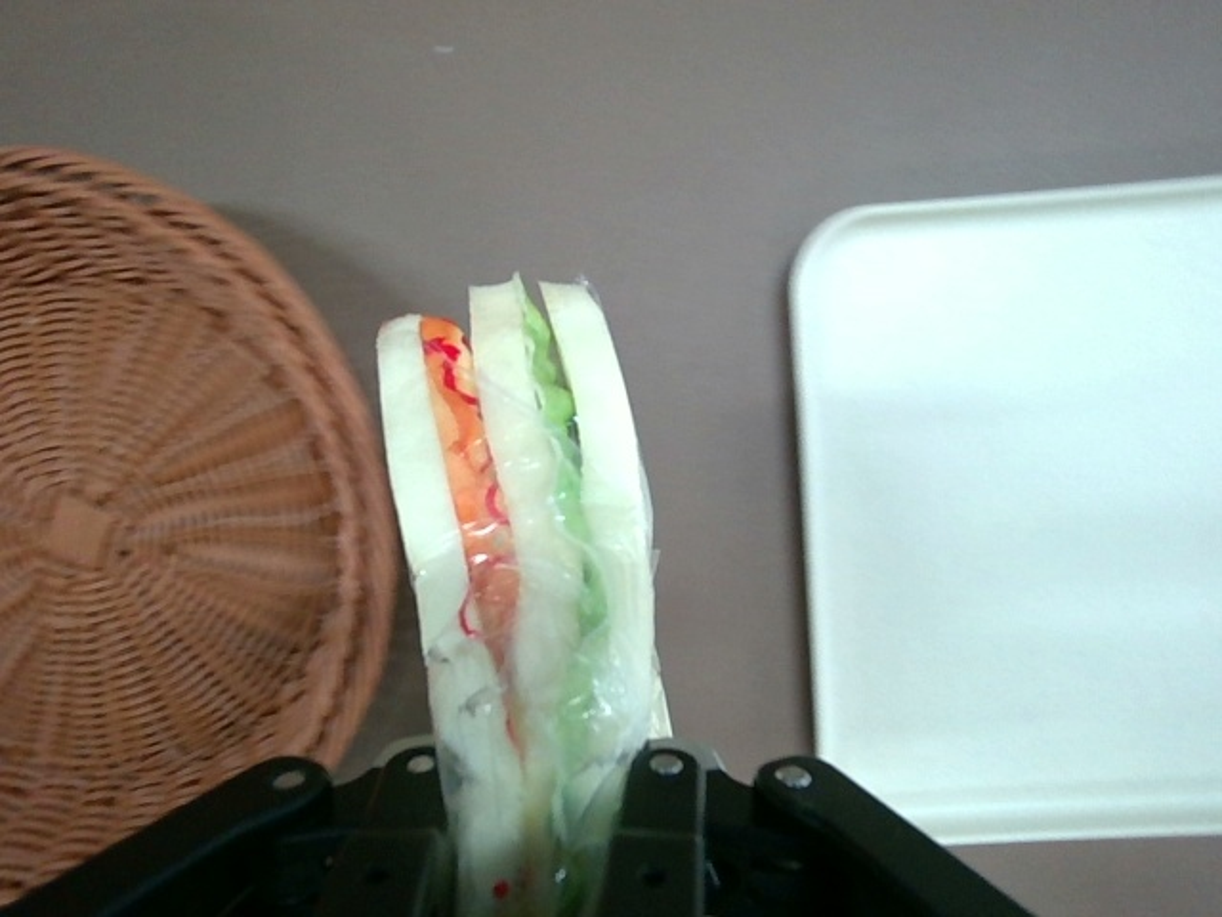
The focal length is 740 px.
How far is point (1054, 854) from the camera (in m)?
0.316
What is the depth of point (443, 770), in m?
0.106
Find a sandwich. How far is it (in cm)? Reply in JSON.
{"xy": [520, 574], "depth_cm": 11.1}
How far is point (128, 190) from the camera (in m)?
0.262
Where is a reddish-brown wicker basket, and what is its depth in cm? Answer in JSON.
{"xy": [151, 518], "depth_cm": 31.1}
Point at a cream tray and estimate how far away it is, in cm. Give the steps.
Pixel: (1012, 518)
Edge pixels: (1003, 196), (1028, 839)
Size in pixels = sqrt((1028 - 1003)^2 + (839 - 196)^2) = 643 px
Physical size: about 27.1 cm
Distance from the camera = focal length * physical size / size in pixels = 740 * 27.1 / 643 = 31.2 cm
